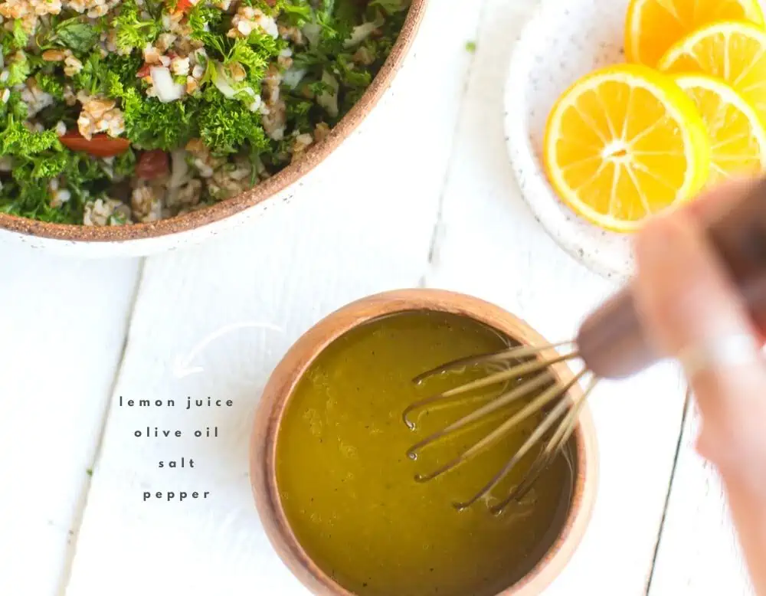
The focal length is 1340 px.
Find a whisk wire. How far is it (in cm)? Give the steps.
Location: (485, 383)
Opposite edges: (402, 414), (575, 352)
Apparent size = sqrt((575 - 402)**2 + (414 - 352)**2) = 184 px
Physical size ~ 6.0 cm
Distance from the camera = focal length * physical size / apparent size = 1340 * 6.0 / 184 = 43.7 cm
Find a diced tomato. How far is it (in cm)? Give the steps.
Location: (95, 144)
Opposite edges: (58, 139), (129, 147)
Apparent size = sqrt((129 - 58)**2 + (147 - 139)**2) = 71 px
Physical size ~ 2.4 cm
Distance from the camera = focal length * physical size / apparent size = 1340 * 2.4 / 71 = 45.3 cm
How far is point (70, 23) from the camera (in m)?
0.439
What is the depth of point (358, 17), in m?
0.466
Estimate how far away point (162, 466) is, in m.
0.490
